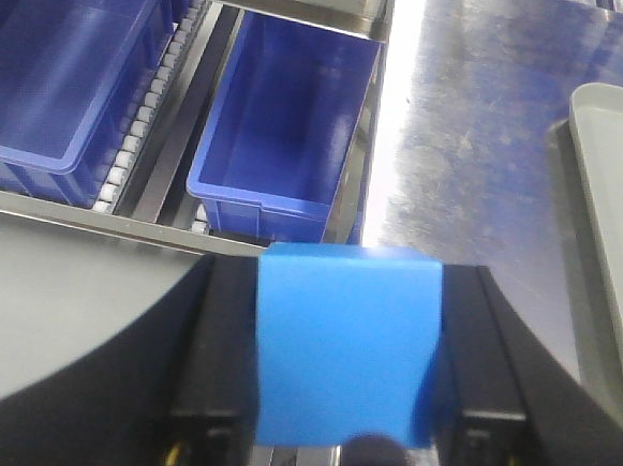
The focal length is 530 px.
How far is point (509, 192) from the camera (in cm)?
32.9
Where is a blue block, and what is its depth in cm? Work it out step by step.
Pixel: (349, 315)
Endpoints: (344, 440), (350, 246)
Apparent size = sqrt((350 - 344)^2 + (440 - 246)^2) = 194 px
Actual size: about 3.6 cm
Depth = focal length * actual size / apparent size = 530 * 3.6 / 194 = 9.8 cm
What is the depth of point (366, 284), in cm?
9.7
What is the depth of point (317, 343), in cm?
9.7
